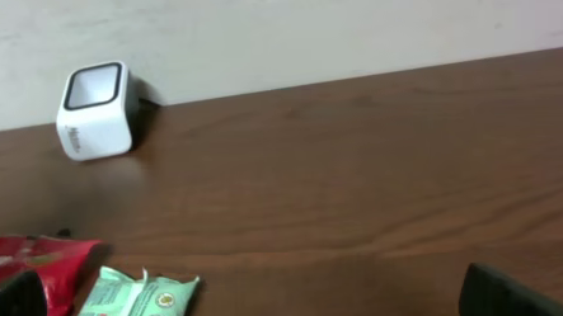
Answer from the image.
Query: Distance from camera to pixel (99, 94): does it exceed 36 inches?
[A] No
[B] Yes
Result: [A] No
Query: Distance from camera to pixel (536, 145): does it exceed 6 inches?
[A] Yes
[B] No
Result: [A] Yes
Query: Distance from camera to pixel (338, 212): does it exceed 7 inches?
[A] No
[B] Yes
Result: [B] Yes
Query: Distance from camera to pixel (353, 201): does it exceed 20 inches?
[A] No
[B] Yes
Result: [A] No
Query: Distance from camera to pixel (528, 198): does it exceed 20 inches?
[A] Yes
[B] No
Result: [B] No
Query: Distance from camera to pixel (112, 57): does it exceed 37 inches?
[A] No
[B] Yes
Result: [A] No
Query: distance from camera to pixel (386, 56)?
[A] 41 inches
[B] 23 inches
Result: [B] 23 inches
